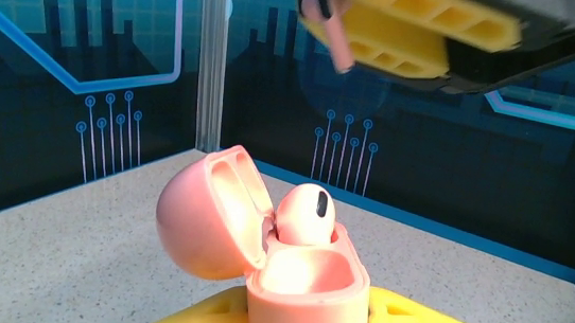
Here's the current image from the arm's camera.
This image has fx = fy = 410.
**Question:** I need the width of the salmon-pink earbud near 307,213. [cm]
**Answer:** 1.2

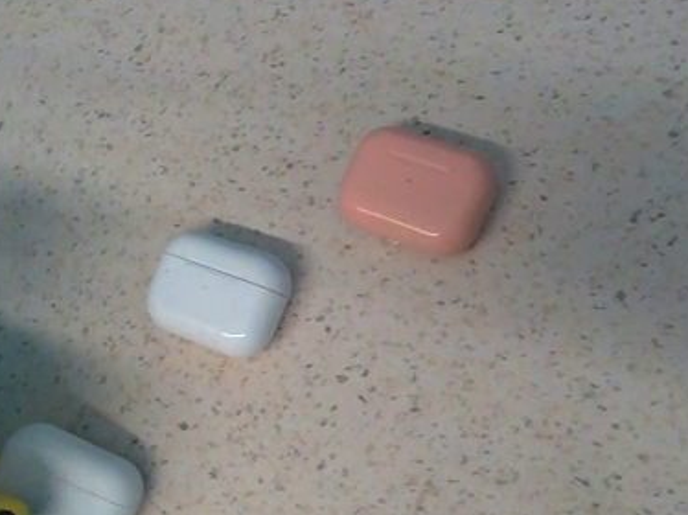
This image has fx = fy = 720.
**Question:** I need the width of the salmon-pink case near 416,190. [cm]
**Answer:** 5.8

